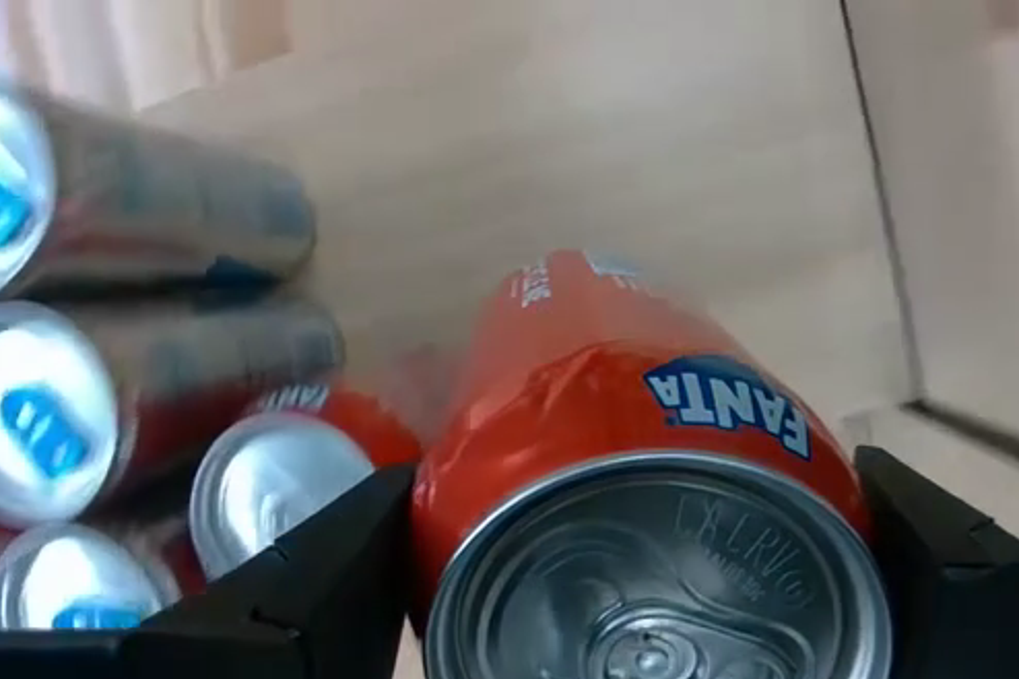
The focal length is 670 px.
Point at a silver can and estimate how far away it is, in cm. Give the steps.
Pixel: (661, 609)
Edge pixels: (436, 597), (883, 597)
Span in the image = 883 − 436 = 447 px
True span ≈ 4.6 cm
Depth = focal length × true span / span in the image = 670 × 4.6 / 447 = 6.9 cm
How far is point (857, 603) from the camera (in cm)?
6.9
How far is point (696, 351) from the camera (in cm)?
8.2
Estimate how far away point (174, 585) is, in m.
0.169
